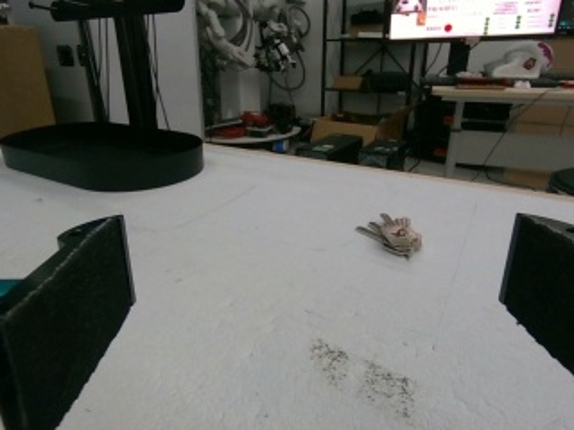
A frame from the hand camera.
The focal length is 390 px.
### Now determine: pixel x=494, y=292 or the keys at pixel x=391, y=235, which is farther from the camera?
The keys at pixel x=391, y=235.

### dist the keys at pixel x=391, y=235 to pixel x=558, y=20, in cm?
157.1 centimeters.

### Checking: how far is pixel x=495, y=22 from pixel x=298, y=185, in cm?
145.0 centimeters.

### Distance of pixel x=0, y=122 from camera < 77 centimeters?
No.

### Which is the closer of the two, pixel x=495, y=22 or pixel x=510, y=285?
Pixel x=510, y=285.

